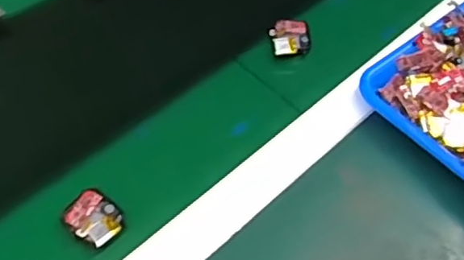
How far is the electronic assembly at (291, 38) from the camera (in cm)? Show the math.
Edge pixels: (269, 37), (310, 37)
Real span ≈ 4.2 cm
Apparent span = 310 - 269 = 41 px
Focal length ≈ 580 px
Depth = focal length × real span / apparent span = 580 × 4.2 / 41 = 59.4 cm
